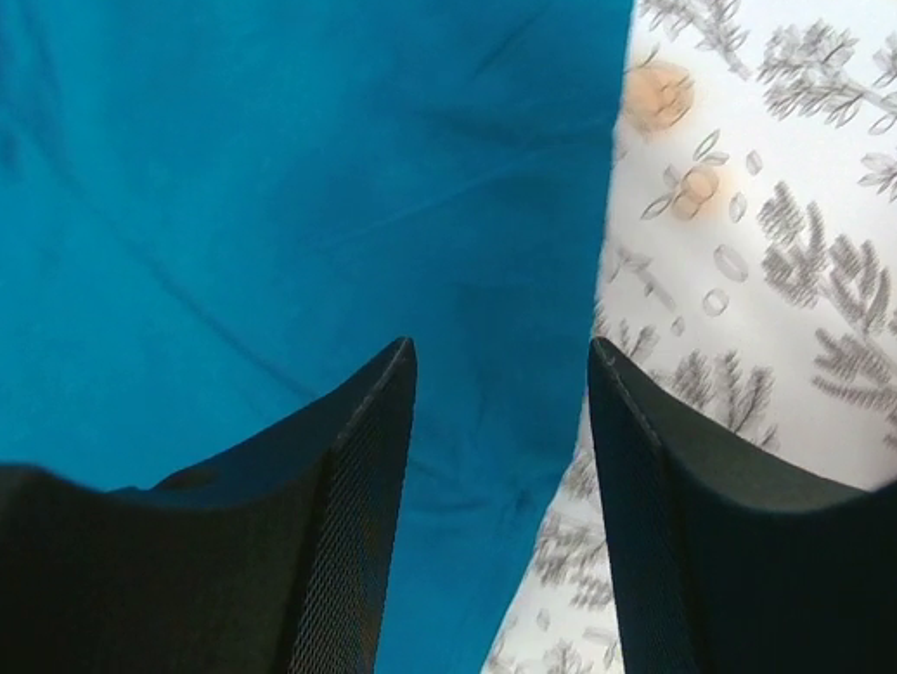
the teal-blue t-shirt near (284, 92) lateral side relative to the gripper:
Left.
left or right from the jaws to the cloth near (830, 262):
Right.
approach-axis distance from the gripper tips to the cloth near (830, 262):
1.4 in.
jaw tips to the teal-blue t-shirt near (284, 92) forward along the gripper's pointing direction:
2.5 in.
